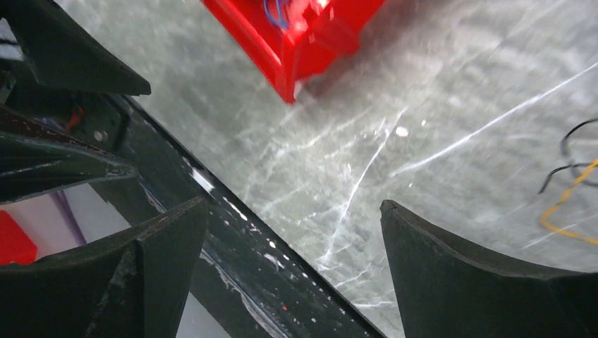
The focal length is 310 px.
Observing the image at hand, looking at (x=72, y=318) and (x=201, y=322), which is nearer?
(x=72, y=318)

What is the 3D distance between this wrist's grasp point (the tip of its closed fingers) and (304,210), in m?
0.109

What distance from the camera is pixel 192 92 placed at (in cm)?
29.3

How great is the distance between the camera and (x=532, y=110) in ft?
0.592

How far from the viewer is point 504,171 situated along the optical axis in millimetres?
191

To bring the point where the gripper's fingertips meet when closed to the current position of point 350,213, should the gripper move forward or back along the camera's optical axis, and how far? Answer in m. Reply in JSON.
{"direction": "forward", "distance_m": 0.090}

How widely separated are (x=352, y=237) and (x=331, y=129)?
0.282 feet

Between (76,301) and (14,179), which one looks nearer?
(76,301)

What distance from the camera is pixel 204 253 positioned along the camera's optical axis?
307mm

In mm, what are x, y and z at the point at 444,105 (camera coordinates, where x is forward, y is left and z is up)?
(200, -92, 41)

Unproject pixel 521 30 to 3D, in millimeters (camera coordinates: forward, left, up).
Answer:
(178, -127, 80)

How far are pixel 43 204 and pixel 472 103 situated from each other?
547 mm

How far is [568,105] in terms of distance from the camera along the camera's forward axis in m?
0.173

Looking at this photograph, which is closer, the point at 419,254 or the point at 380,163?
the point at 419,254

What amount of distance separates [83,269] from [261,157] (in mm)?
204

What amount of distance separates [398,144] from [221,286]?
0.217 m

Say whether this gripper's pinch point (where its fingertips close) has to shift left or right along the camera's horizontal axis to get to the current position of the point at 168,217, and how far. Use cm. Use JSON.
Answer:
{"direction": "left", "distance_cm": 4.4}

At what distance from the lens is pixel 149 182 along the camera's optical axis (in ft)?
1.088

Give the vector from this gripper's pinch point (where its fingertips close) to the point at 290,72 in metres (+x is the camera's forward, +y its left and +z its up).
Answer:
(0.037, 0.003, 0.076)

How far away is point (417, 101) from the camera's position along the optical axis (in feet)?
0.681

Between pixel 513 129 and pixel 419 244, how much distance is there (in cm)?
13.5

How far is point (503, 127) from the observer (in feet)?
0.616

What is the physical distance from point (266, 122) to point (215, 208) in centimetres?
10.2

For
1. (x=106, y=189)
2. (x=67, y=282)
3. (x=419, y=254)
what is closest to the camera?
(x=67, y=282)

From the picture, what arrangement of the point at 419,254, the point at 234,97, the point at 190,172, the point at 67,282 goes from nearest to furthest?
the point at 67,282 < the point at 419,254 < the point at 234,97 < the point at 190,172

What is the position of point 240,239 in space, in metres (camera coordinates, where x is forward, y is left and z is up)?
(0.289, 0.061, -0.068)

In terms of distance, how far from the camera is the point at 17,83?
0.976 feet
